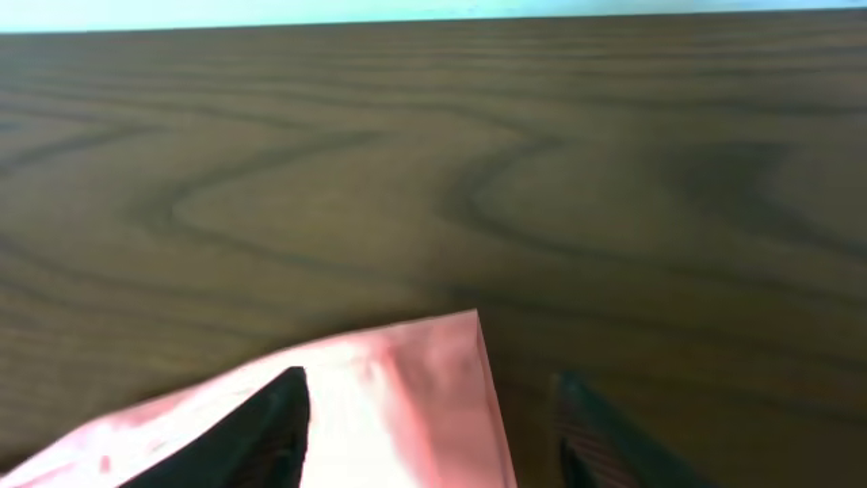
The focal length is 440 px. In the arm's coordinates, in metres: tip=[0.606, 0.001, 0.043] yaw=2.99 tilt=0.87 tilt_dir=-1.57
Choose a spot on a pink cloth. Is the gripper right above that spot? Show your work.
Pink cloth: pixel (408, 433)
Going straight down, the gripper lands at: (458, 417)
Error right in the picture ≈ -0.017 m
Error up in the picture ≈ -0.005 m
Picture right, in the arm's axes = (cos(yaw), sin(yaw)) = (cos(2.99), sin(2.99)) = (-0.989, 0.151)
Picture up, in the arm's axes = (-sin(yaw), cos(yaw)) = (-0.151, -0.989)
Move = error right * picture right + error up * picture up = -0.017 * (-0.989, 0.151) + (-0.005) * (-0.151, -0.989) = (0.018, 0.002) m
Target = tip + move = (0.606, 0.001) + (0.018, 0.002) = (0.624, 0.003) m
Distance to move = sqrt(0.018^2 + 0.002^2) = 0.018 m
Lined up (within 0.02 m)? 0.018 < 0.02, so yes
